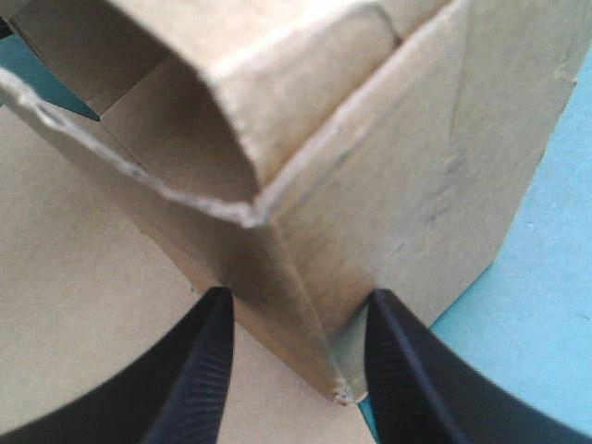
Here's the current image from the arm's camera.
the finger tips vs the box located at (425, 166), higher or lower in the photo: Lower
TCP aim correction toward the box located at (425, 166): Right by 25 mm, then up by 47 mm
